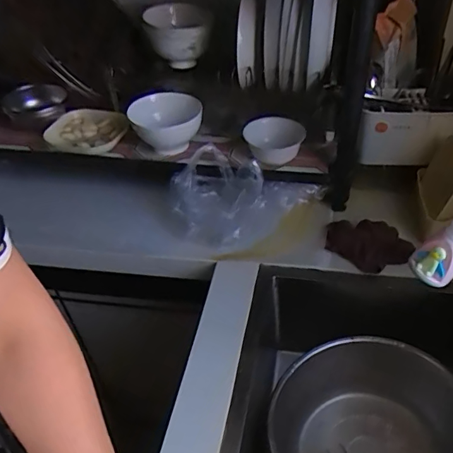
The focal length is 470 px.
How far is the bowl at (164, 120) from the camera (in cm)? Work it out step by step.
Edge pixels: (126, 116), (202, 116)
Physical size ≈ 13.4 cm
Size in the image = 202 − 126 = 76 px
Depth = focal length × physical size / size in the image = 470 × 13.4 / 76 = 82.9 cm
